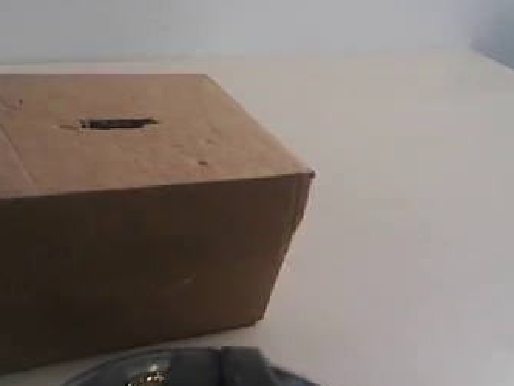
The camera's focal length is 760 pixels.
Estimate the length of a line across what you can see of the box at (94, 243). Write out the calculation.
Real span ≈ 16.3 cm
Edge pixels: (94, 76), (94, 352)
Span in the image = 352 - 76 = 276 px
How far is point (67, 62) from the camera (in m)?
0.763
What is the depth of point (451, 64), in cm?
105.7
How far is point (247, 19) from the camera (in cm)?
86.7
